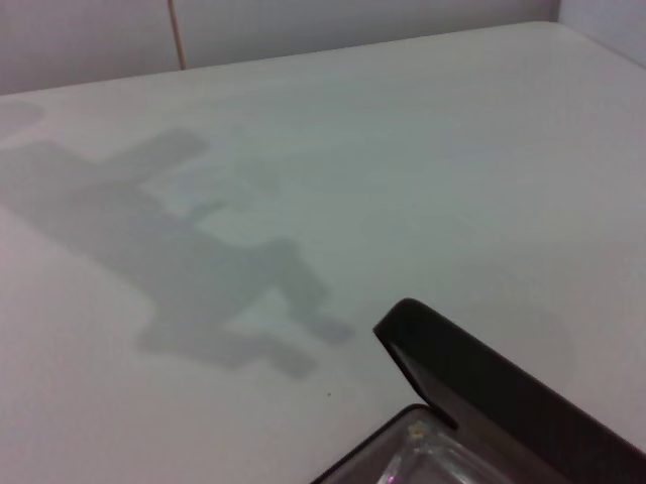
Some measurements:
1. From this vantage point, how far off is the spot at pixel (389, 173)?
39.6 cm.
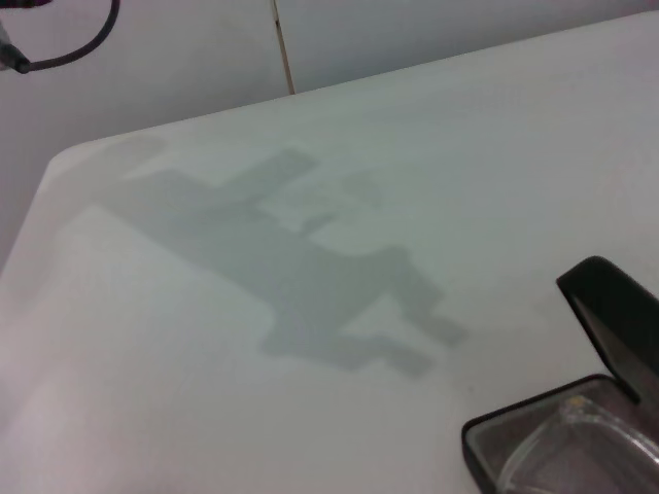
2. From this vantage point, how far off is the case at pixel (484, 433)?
22.9 cm.
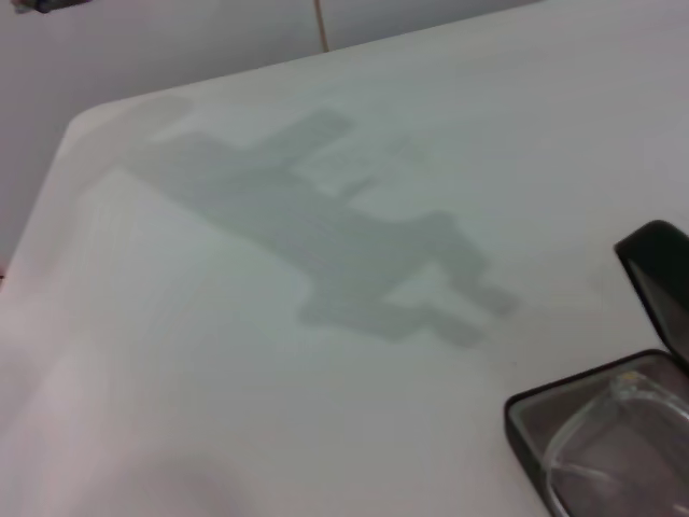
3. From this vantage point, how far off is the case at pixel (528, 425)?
22.1 cm.
